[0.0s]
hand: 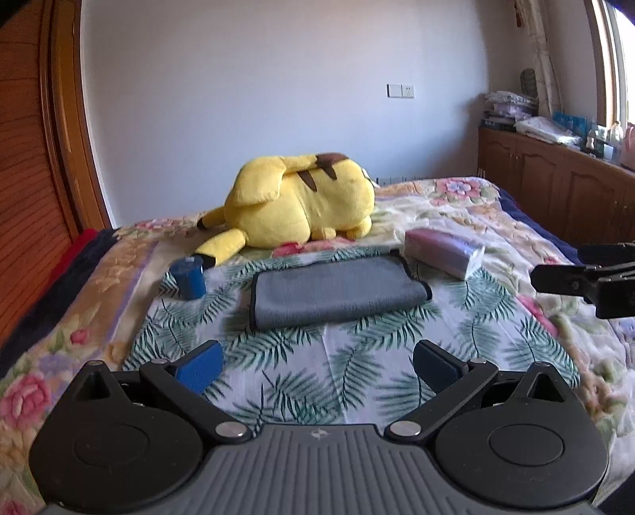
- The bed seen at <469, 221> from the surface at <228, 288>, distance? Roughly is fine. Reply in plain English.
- Estimated: 0.68 m.
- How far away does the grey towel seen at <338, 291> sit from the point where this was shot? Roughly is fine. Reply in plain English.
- I'd estimate 0.50 m.
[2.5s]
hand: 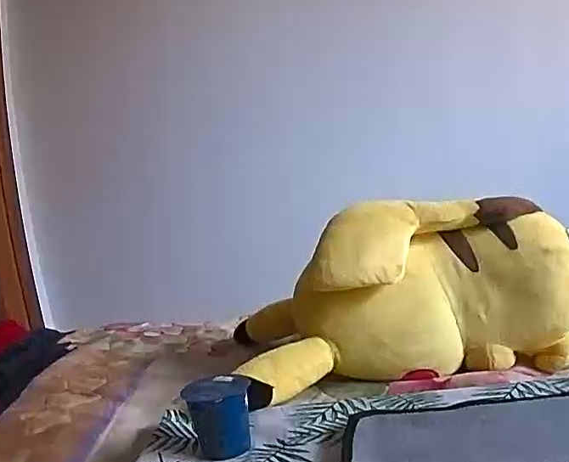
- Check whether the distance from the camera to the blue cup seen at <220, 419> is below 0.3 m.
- no
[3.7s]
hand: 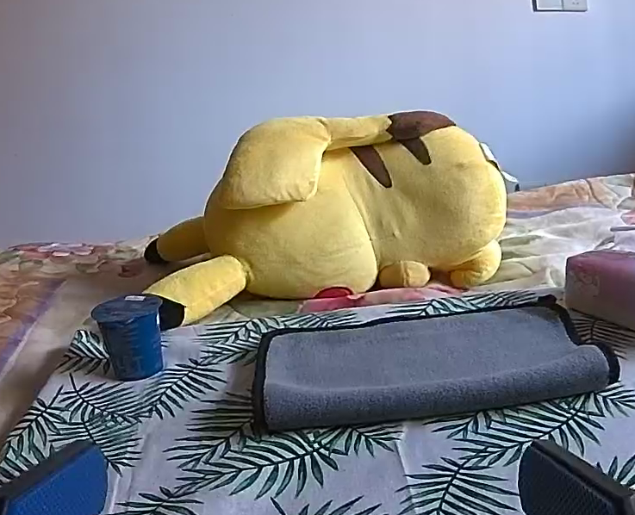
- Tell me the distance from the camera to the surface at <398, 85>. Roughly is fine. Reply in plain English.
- Estimated at 1.73 m.
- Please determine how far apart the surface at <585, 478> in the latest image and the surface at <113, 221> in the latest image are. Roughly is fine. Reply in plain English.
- 1.86 m or so.
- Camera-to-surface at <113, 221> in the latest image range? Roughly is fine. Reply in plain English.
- Looks like 1.84 m.
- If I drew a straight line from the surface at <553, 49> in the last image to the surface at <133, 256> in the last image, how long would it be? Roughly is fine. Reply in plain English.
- The distance is about 1.33 m.
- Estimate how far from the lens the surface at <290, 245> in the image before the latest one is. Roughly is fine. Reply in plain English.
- Somewhere near 1.84 m.
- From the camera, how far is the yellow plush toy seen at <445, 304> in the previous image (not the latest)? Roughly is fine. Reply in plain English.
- 0.74 m or so.
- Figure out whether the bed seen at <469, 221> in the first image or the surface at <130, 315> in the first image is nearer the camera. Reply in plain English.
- The surface at <130, 315> in the first image is nearer.
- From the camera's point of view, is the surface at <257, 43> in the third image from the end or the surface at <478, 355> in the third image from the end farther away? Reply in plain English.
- the surface at <257, 43> in the third image from the end
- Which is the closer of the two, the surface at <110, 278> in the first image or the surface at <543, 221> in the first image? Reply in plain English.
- The surface at <110, 278> in the first image is nearer the lens.
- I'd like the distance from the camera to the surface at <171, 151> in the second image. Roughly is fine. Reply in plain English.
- 1.86 m, roughly.
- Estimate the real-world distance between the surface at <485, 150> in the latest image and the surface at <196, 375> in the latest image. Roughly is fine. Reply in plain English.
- The distance is about 0.46 m.
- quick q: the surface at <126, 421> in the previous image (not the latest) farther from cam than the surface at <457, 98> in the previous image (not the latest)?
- no
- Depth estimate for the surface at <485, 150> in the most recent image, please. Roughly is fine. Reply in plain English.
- Its depth is about 0.80 m.
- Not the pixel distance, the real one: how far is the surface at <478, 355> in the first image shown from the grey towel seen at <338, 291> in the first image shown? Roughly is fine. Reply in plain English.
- About 0.25 m apart.
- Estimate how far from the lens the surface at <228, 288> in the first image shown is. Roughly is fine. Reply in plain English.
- 0.55 m from the camera.
